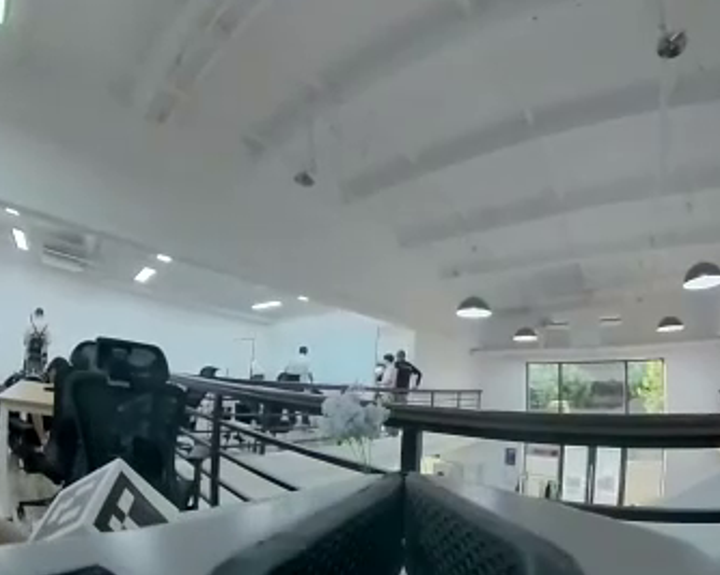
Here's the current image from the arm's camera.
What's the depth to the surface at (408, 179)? About 404 cm.
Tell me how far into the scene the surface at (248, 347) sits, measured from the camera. About 565 cm.
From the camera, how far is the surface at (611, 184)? About 335 cm.
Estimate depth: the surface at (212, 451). About 178 cm.
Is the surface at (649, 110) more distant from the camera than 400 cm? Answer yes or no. No.
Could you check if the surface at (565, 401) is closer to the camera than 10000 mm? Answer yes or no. Yes.
